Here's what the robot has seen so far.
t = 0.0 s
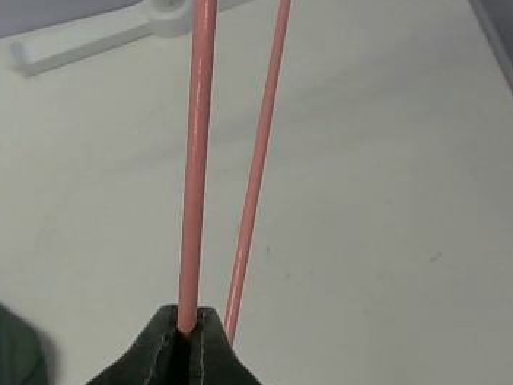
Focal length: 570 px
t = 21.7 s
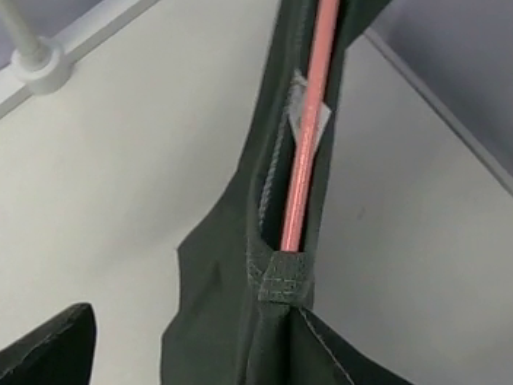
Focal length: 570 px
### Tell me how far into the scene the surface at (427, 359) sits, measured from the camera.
It's about 0.487 metres away.

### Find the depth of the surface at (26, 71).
It's about 0.600 metres away.

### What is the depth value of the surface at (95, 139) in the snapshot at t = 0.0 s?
It's roughly 0.587 metres from the lens.

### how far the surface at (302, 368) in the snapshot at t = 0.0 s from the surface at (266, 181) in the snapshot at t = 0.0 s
Close to 0.179 metres.

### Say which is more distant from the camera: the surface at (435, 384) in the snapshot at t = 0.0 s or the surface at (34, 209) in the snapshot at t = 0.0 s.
Farther: the surface at (34, 209) in the snapshot at t = 0.0 s

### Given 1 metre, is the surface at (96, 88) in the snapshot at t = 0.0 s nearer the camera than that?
Yes.

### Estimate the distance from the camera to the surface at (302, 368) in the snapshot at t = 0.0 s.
I'd say 0.476 metres.

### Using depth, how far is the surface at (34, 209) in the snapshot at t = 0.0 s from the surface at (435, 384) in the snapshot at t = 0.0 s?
0.403 metres

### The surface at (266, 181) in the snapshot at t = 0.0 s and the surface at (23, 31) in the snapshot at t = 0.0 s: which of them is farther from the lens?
The surface at (23, 31) in the snapshot at t = 0.0 s sits farther back.

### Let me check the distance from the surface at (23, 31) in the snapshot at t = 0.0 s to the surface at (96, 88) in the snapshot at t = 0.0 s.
Close to 0.127 metres.

